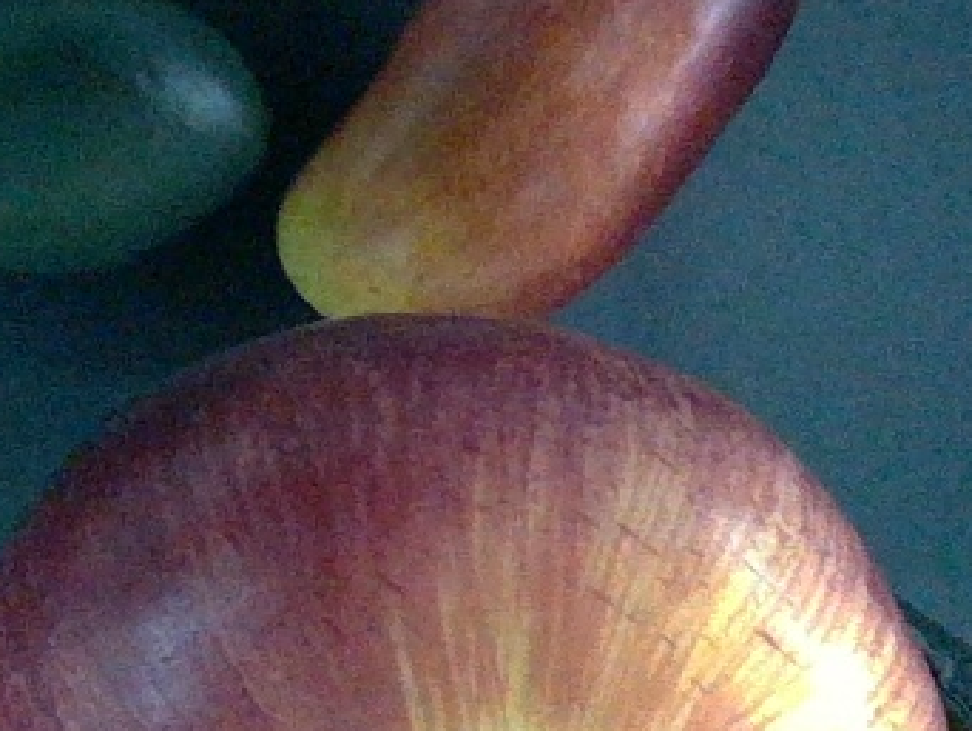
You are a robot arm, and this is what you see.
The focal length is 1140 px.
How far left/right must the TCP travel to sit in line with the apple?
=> 0.1 inches to the left.
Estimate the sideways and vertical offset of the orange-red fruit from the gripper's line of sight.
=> 1.3 inches to the right; 0.3 inches up.
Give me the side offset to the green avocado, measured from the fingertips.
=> 2.6 inches to the left.
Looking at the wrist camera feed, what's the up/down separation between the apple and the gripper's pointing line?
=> 1.2 inches up.
